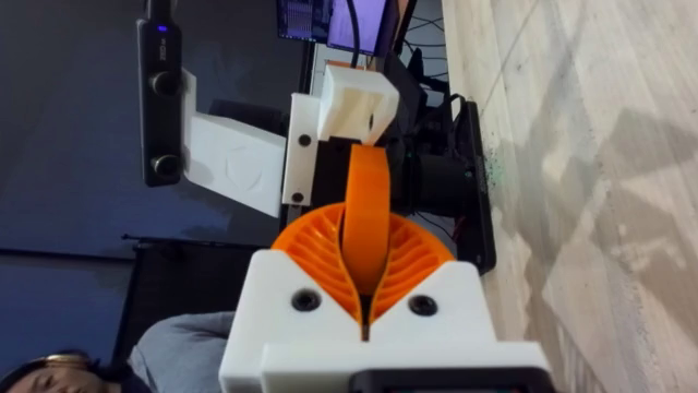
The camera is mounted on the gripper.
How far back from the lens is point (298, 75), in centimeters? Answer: 241.9
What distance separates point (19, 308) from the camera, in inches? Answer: 69.2
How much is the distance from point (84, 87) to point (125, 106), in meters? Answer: 0.245
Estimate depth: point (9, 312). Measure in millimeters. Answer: 1750
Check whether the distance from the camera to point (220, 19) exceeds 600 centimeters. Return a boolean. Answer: False
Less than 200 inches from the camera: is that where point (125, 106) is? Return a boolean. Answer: True
